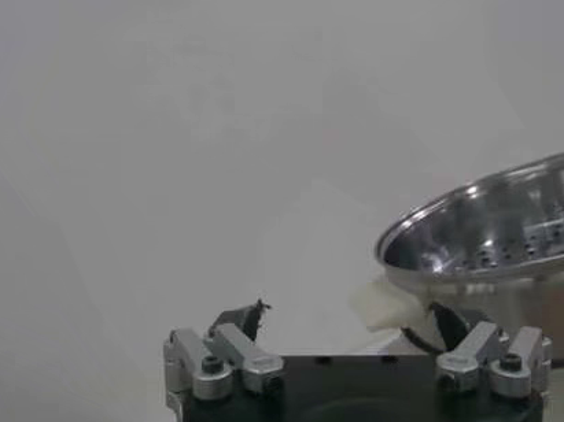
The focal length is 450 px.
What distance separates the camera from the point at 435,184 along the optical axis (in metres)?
0.683

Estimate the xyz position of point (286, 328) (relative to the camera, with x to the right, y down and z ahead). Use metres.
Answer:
(0.008, 0.182, 0.707)

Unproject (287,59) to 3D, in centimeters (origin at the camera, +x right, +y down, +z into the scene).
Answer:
(0.9, -21.8, 64.9)

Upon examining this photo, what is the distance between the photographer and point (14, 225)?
25.93 inches

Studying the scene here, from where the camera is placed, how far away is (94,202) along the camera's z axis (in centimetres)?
66.2

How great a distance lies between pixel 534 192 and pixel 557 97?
310 millimetres

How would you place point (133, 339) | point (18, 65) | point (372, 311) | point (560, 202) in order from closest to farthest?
point (372, 311)
point (560, 202)
point (18, 65)
point (133, 339)

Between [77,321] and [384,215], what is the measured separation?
481 mm

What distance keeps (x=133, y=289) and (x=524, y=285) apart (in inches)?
21.82

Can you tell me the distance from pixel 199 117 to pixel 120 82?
0.115m

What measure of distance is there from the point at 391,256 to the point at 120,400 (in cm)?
51.4

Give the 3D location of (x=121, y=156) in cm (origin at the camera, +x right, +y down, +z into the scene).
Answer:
(-22.3, -7.6, 65.5)

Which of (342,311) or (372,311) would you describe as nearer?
(372,311)

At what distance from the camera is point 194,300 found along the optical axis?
69.2cm

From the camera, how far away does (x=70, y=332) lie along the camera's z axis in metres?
0.687

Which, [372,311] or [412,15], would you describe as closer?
[372,311]

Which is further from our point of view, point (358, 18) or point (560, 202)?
point (358, 18)

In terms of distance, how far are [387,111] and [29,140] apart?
50.4 cm

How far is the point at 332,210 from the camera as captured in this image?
2.243 ft

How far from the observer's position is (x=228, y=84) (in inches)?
25.57

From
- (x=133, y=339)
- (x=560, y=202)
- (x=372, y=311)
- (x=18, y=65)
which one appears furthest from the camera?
(x=133, y=339)

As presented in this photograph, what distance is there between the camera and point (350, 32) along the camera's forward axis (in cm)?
64.8

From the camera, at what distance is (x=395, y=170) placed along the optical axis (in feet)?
2.225
